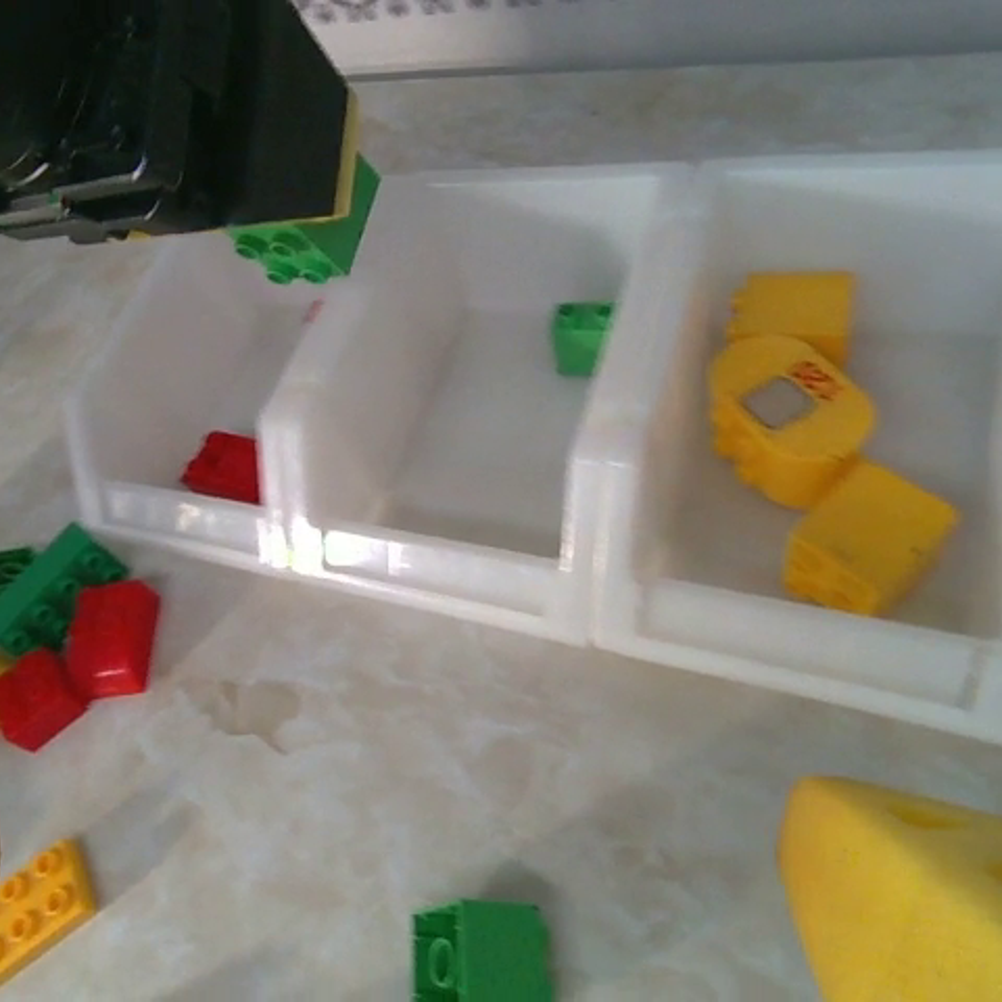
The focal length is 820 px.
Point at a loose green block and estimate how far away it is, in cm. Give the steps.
Position in the image: (483, 952)
Edge pixels: (414, 950), (550, 950)
Apparent size = 550 - 414 = 136 px
Actual size ~ 4.2 cm
Depth = focal length * actual size / apparent size = 820 * 4.2 / 136 = 25.3 cm
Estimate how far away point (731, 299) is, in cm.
32.5
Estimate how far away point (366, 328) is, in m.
0.33
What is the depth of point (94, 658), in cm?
35.6
